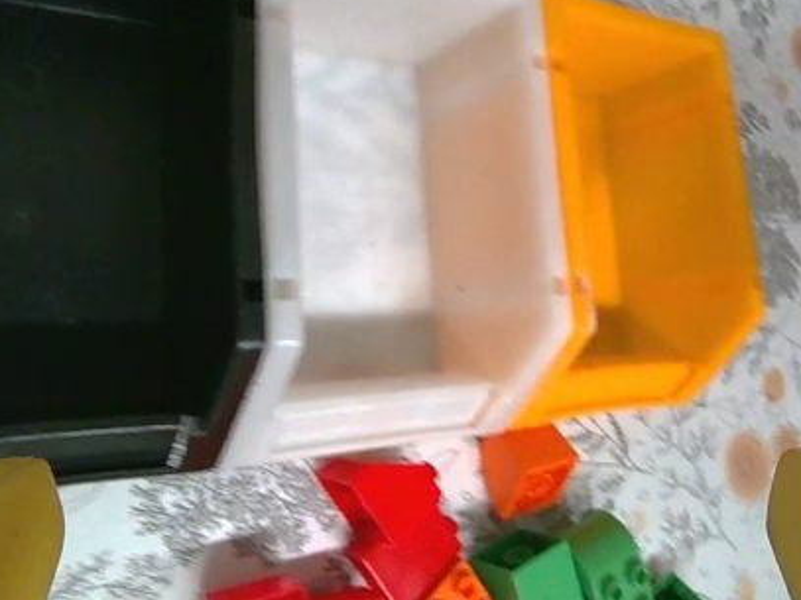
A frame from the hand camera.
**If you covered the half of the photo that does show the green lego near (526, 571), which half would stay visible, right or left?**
left

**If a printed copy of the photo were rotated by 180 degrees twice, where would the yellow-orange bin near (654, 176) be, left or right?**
right

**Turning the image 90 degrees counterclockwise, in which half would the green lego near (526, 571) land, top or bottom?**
top

